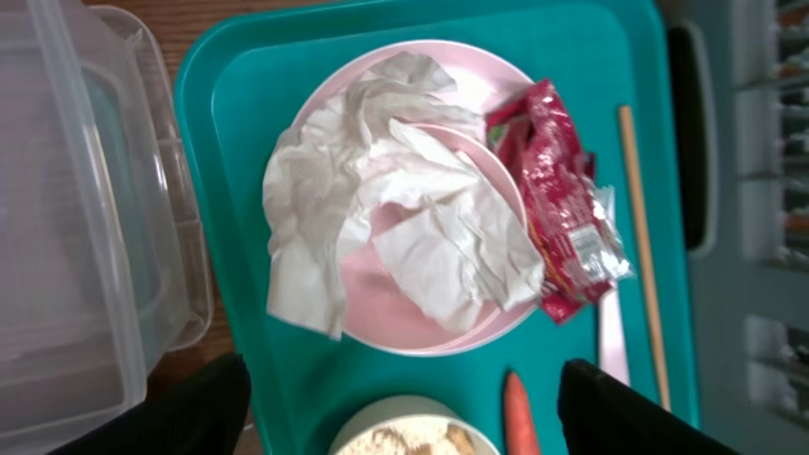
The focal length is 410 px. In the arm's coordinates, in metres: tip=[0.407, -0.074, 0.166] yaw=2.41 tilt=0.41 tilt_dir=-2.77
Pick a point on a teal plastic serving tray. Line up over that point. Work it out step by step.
Teal plastic serving tray: at (588, 44)
Where the gripper would land: (354, 261)
Error right in the image ≈ 0.156 m
Error up in the image ≈ 0.140 m
Image right, in the arm's axes = (cos(yaw), sin(yaw)) = (cos(2.41), sin(2.41)) = (-0.744, 0.668)
Image up, in the arm's axes = (-sin(yaw), cos(yaw)) = (-0.668, -0.744)
Move = error right · image right + error up · image up = 0.156 · (-0.744, 0.668) + 0.140 · (-0.668, -0.744) = (-0.210, 0.000) m
Target = tip + move = (0.407, -0.074) + (-0.210, 0.000) = (0.197, -0.074) m
Length of the move = √((-0.210)² + 0.000²) = 0.210 m
Lined up to begin with (within 0.02 m)? 0.210 ≥ 0.02, so no
